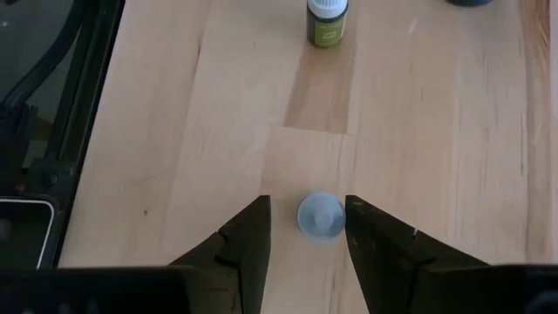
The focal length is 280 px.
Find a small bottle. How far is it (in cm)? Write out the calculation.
Position in the image: (323, 39)
Opposite edges: (307, 23), (344, 23)
Span in pixels = 344 - 307 = 37 px
Actual span ≈ 1.8 cm
Distance = focal length * actual span / span in pixels = 280 * 1.8 / 37 = 13.6 cm
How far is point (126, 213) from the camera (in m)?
0.14
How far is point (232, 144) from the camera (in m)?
0.14
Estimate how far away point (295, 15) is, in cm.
15.4
